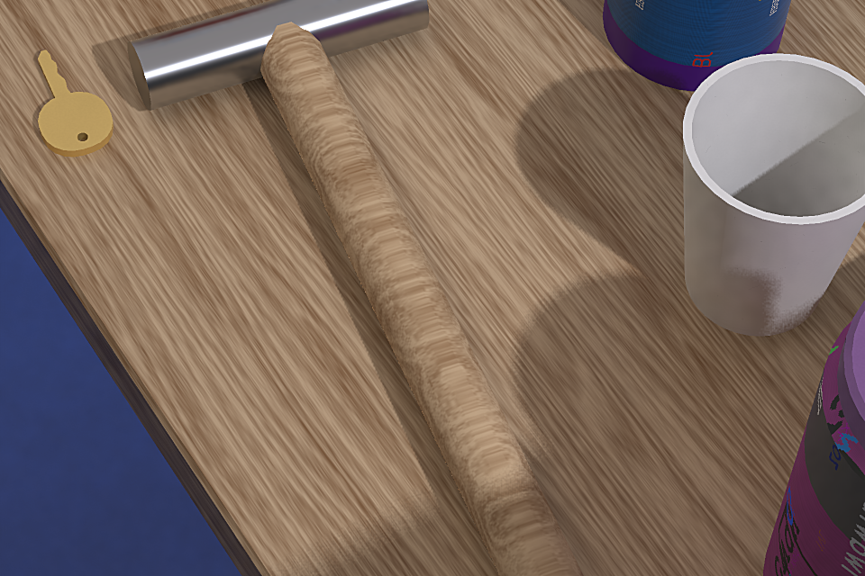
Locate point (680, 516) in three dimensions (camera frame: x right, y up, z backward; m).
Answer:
(0.084, -0.077, -0.844)

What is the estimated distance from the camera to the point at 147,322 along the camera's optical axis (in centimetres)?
88.0

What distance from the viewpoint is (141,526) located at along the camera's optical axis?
182.4cm

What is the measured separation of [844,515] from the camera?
73.2cm

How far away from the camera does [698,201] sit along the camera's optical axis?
832 mm

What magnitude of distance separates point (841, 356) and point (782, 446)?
0.14m

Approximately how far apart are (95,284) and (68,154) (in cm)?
5.8

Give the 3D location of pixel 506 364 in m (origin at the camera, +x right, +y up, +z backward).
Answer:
(0.026, -0.027, -0.875)

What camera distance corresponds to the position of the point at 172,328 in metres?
0.88

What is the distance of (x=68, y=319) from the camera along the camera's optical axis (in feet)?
6.30

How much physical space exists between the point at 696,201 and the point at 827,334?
87 millimetres

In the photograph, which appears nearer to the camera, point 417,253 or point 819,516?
point 819,516

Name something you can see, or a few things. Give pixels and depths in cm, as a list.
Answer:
- key (72,116): 92.4 cm

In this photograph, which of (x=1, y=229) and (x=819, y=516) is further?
(x=1, y=229)

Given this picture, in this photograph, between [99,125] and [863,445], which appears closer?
[863,445]

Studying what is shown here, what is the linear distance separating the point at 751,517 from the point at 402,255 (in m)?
0.15

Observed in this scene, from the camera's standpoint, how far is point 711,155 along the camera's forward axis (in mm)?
869

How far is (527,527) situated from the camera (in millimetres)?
811
